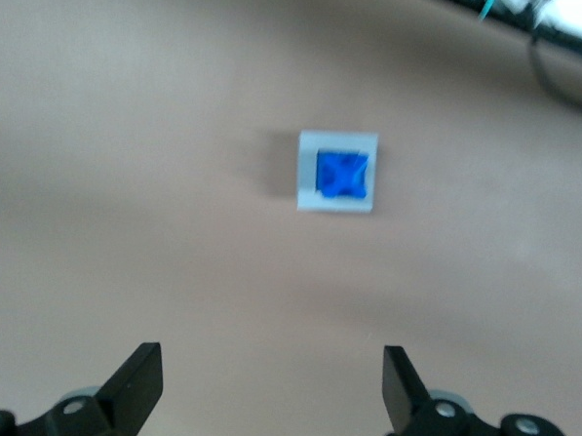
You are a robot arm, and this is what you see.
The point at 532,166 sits 21.2 in from the camera.
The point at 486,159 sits 21.0 in from the camera.
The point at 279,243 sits 21.3 in from the camera.
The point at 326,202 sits 17.9 in from the camera.
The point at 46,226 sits 20.6 in from the camera.
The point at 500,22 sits 19.7 in from the camera.
